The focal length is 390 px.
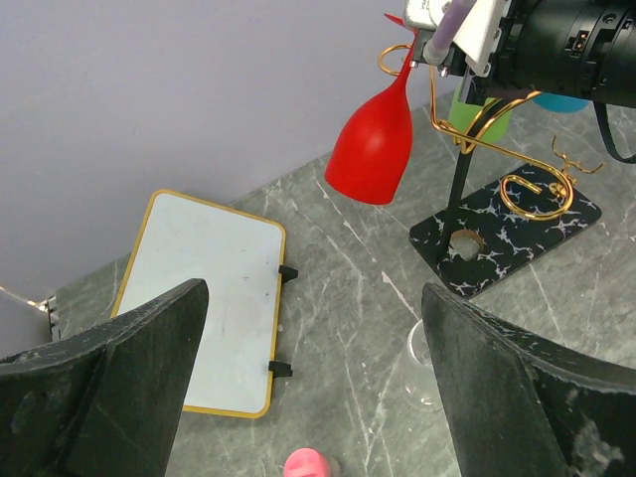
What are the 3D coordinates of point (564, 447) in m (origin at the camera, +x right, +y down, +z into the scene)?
(0.042, 0.035, 0.065)

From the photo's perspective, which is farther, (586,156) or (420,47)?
(586,156)

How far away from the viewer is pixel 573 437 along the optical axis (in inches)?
2.46

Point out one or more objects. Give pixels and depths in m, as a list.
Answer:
- rack [518,188]: 0.625 m

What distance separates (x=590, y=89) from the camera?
9.07 inches

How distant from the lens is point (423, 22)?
203 millimetres

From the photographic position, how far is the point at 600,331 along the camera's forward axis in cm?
50.7

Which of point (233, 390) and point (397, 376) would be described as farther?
point (397, 376)

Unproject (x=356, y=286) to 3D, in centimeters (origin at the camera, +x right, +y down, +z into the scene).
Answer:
(6.0, 7.0, 59.7)

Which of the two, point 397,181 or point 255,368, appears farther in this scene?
point 255,368

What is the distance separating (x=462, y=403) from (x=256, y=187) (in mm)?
663

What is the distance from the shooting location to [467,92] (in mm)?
258

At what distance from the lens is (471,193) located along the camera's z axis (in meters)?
0.656

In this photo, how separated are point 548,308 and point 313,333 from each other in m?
0.329

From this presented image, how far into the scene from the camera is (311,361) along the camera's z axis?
1.792ft

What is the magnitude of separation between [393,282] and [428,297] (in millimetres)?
459

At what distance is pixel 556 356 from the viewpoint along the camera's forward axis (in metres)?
0.080

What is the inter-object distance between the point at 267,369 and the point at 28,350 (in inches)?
15.86
